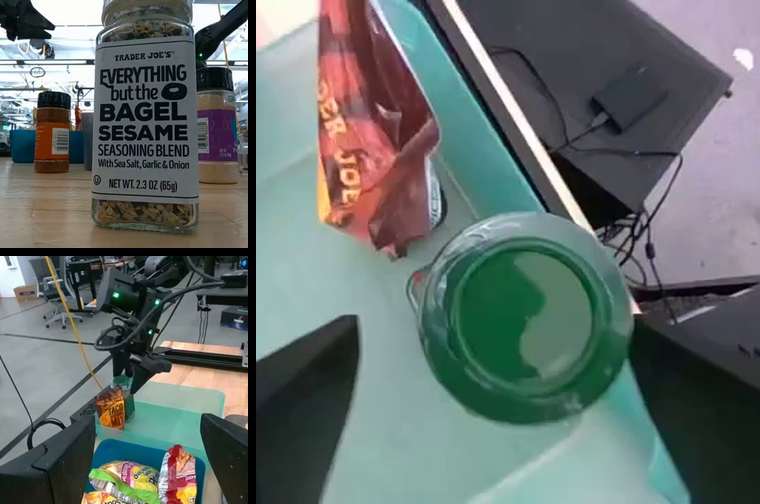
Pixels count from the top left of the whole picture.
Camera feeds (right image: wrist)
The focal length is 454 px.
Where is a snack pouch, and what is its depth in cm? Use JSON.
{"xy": [365, 133], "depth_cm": 8.9}
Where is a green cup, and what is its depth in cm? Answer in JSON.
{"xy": [530, 334], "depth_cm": 9.2}
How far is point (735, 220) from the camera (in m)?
1.091
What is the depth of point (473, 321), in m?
0.092
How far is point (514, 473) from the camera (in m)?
0.181
